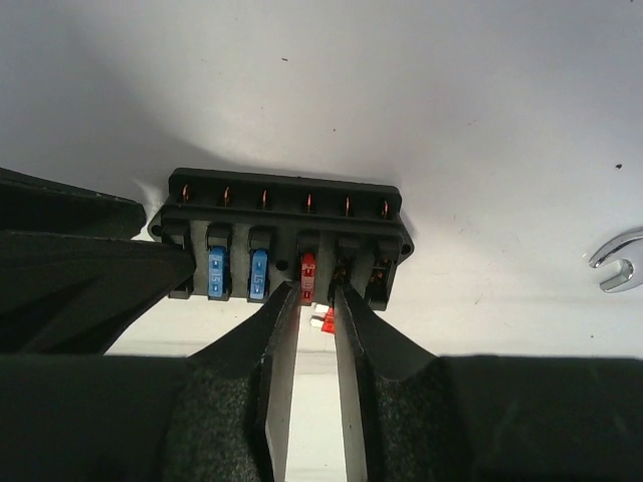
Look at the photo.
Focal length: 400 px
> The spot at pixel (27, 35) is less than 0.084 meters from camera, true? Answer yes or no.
No.
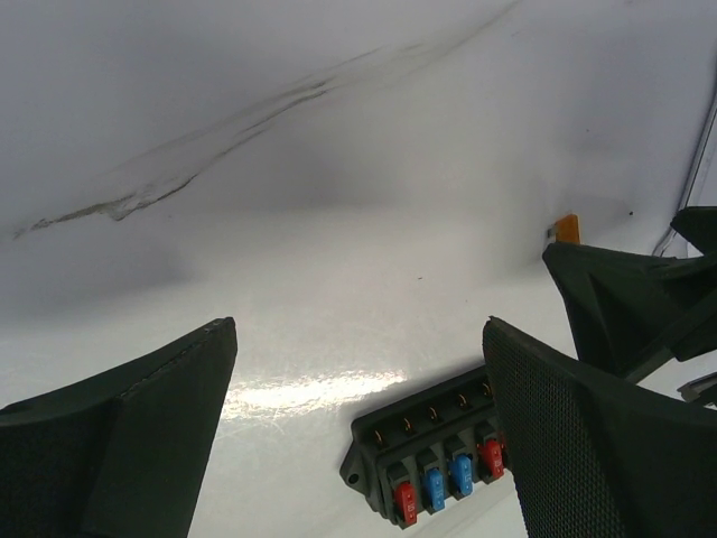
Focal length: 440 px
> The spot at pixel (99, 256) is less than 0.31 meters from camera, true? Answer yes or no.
Yes.
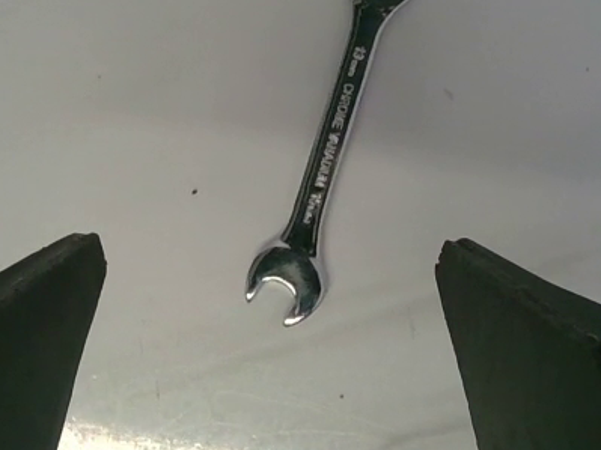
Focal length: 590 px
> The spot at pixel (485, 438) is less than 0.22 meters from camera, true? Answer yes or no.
Yes.
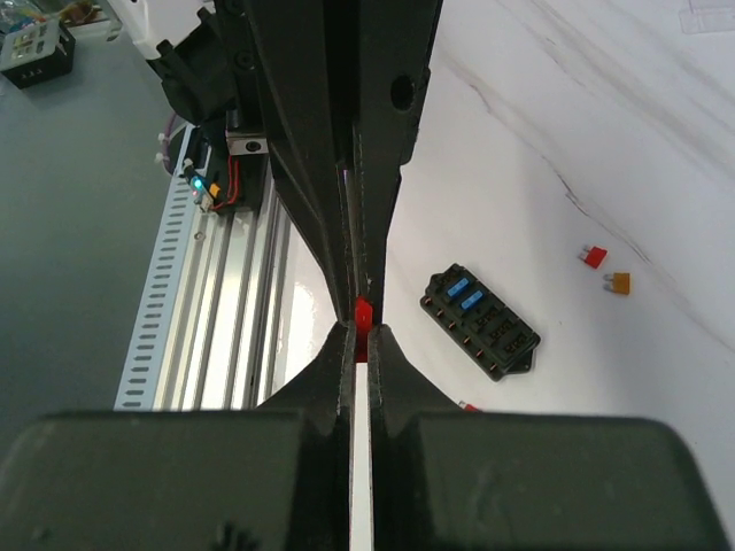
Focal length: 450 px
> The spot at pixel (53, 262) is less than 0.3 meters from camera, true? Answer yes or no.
No.
